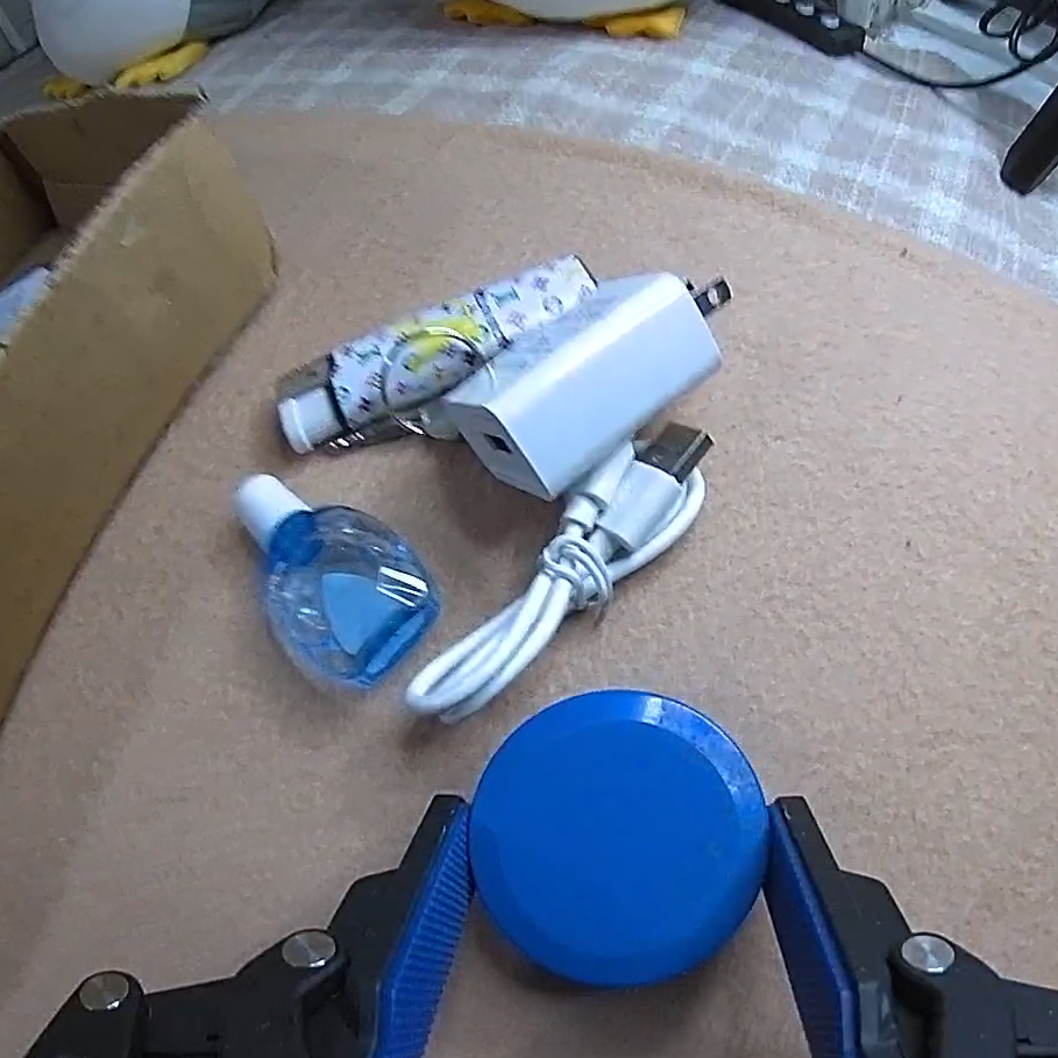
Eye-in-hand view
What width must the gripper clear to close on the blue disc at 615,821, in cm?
Around 4.7cm across.
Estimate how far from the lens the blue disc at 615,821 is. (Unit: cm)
It's 11.0cm away.
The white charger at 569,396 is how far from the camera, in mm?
125mm, roughly.
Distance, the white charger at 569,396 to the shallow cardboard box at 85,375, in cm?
Roughly 11.2cm in a straight line.
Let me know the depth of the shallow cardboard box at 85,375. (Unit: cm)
Approximately 12.2cm.
